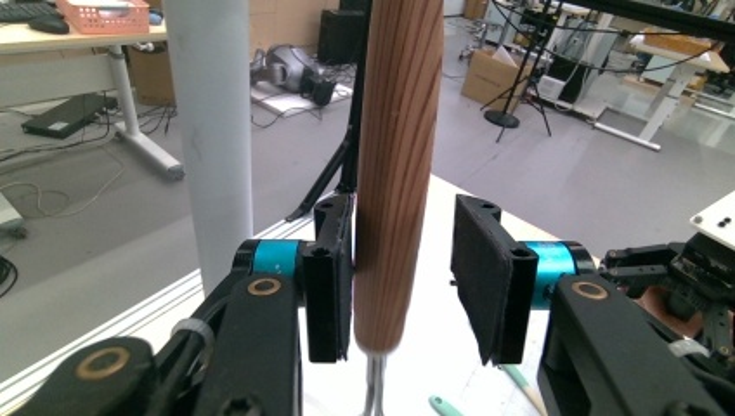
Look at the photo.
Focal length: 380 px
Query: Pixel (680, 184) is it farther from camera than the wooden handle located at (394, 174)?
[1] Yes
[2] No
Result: [1] Yes
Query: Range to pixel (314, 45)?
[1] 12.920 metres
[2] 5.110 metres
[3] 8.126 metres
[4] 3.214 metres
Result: [4] 3.214 metres
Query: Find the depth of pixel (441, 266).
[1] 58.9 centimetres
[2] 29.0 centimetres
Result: [1] 58.9 centimetres
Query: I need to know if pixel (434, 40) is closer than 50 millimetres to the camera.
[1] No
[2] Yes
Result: [1] No
